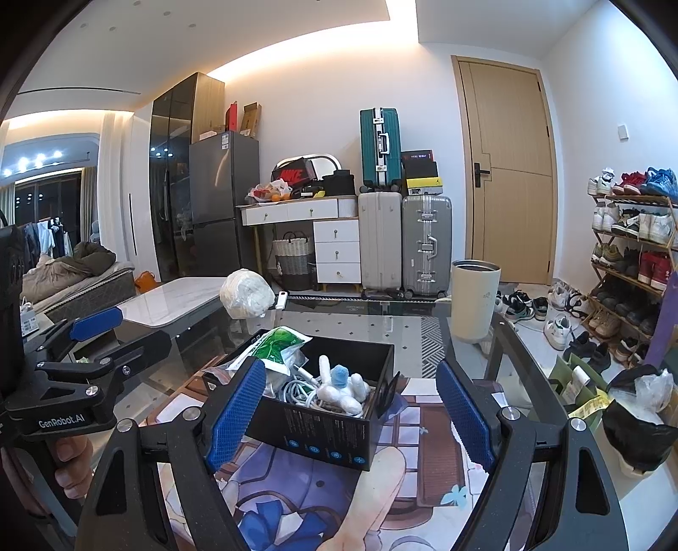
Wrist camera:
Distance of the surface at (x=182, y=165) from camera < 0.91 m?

nope

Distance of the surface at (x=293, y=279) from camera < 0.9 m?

nope

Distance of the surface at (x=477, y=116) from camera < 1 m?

nope

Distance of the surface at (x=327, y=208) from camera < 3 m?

yep

